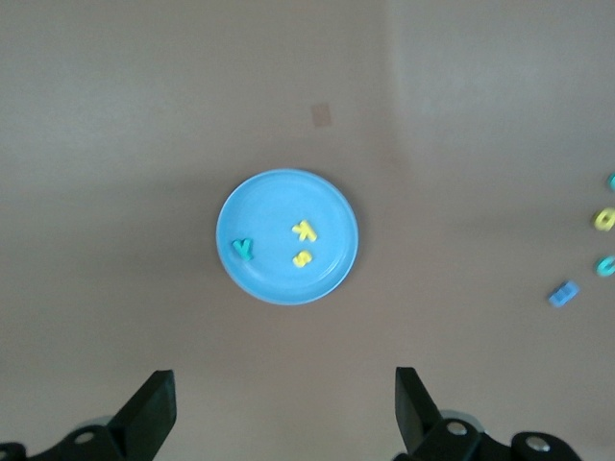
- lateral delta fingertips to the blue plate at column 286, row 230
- The lateral offset of the blue plate at column 286, row 230 from the gripper fingertips is 25mm left.
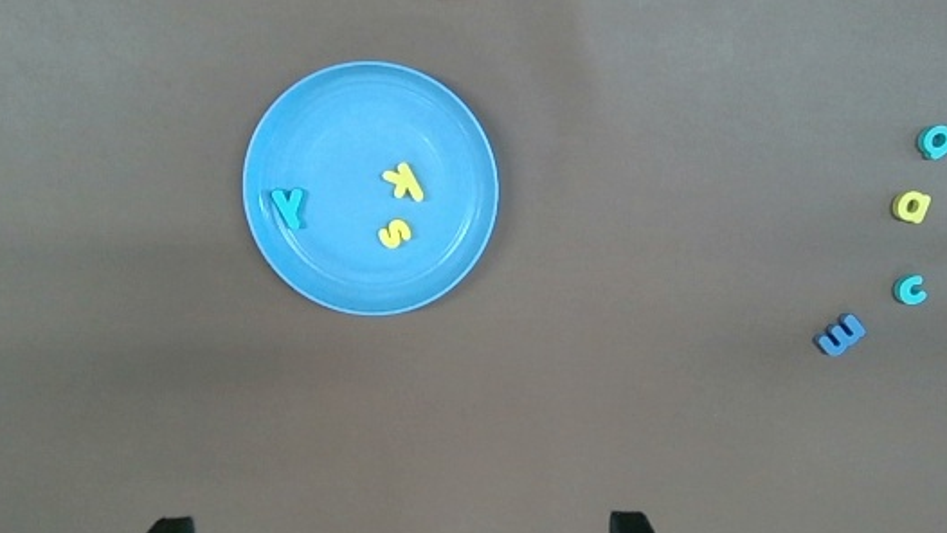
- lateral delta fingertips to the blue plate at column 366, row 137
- The lateral offset of the blue plate at column 366, row 137 from the gripper fingertips is 57mm left.
